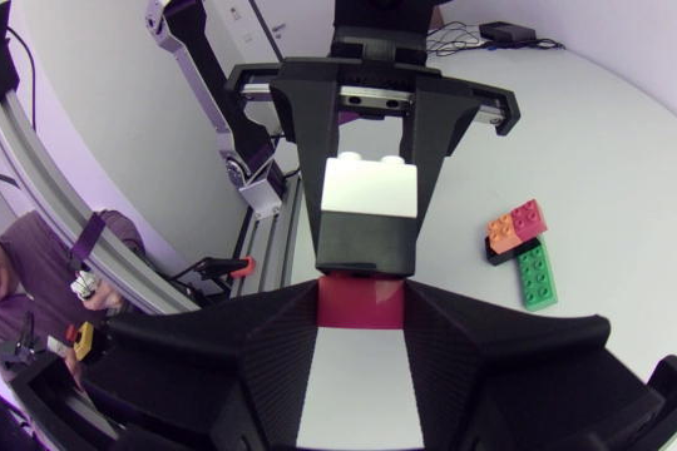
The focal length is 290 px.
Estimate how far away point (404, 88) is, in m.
0.14
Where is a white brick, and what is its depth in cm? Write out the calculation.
Position in the image: (372, 188)
Edge pixels: (324, 180), (416, 187)
Apparent size = √((416 - 324)² + (187 - 180)²) = 92 px
Real size ≈ 3.1 cm
Distance from the camera = focal length × real size / apparent size = 290 × 3.1 / 92 = 9.8 cm
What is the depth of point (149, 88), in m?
1.15
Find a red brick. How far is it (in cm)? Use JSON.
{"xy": [360, 302], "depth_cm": 10.0}
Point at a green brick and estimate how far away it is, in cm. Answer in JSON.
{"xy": [535, 276], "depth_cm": 25.2}
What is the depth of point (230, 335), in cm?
4.3
